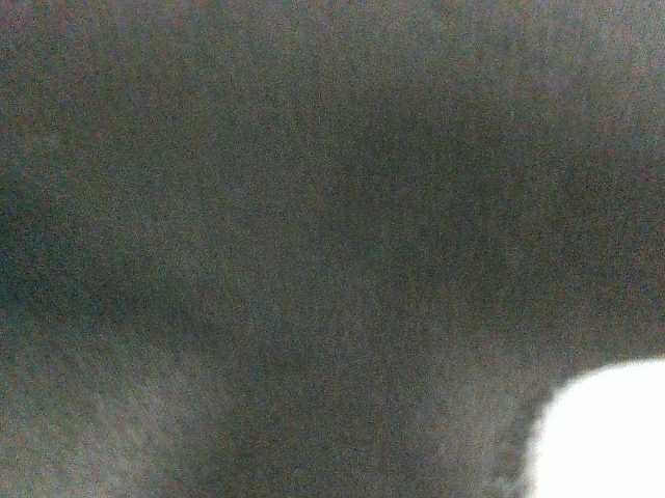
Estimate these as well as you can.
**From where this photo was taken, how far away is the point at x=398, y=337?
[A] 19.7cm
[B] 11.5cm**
B

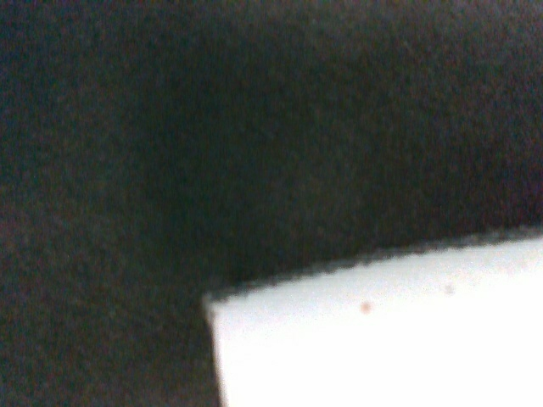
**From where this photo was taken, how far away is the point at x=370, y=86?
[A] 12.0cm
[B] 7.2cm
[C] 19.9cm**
B

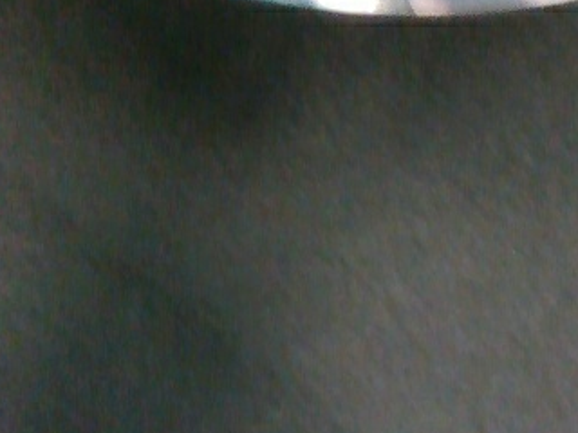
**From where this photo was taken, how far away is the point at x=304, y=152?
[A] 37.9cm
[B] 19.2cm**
B

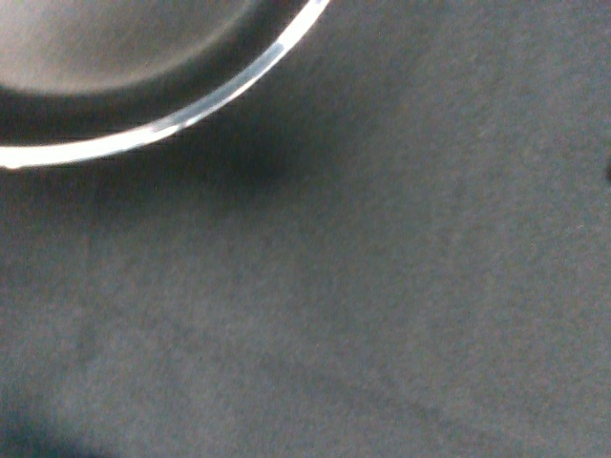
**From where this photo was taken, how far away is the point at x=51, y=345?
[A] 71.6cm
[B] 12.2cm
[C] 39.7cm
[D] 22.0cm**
D

